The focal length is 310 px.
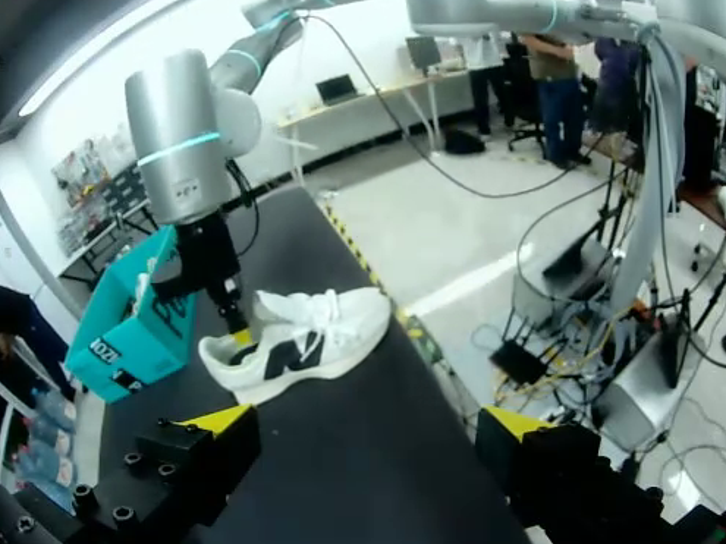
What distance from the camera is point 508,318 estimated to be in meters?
1.157

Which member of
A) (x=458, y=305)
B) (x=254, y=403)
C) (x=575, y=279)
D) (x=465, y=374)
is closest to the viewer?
(x=254, y=403)

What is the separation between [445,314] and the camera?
1451mm

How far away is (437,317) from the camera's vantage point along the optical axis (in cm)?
145.1

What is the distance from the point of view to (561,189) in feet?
6.638

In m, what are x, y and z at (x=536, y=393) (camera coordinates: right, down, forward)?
(0.593, 0.409, 0.882)

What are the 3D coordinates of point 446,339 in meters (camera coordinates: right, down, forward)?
(0.377, 0.302, 1.338)

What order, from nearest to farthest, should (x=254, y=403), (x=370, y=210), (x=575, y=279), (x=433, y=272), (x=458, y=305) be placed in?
(x=254, y=403)
(x=575, y=279)
(x=458, y=305)
(x=433, y=272)
(x=370, y=210)

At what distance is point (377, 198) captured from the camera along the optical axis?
8.272ft

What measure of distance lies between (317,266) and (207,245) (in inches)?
13.71

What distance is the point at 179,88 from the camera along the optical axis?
0.736ft

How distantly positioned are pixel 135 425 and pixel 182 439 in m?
0.621

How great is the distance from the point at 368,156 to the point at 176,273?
3377 millimetres

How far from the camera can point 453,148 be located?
284.4 centimetres

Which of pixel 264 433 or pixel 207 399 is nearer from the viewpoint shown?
pixel 264 433

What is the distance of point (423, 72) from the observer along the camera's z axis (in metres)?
2.754

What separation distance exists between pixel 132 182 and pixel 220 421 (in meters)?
3.213

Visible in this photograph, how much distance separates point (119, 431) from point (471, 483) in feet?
2.196

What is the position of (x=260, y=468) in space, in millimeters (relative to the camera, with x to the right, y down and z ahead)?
(-143, 266, 346)

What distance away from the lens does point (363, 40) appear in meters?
2.616

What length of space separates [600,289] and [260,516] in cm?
119.3

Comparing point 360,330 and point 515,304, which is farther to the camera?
point 515,304

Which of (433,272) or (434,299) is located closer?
(434,299)
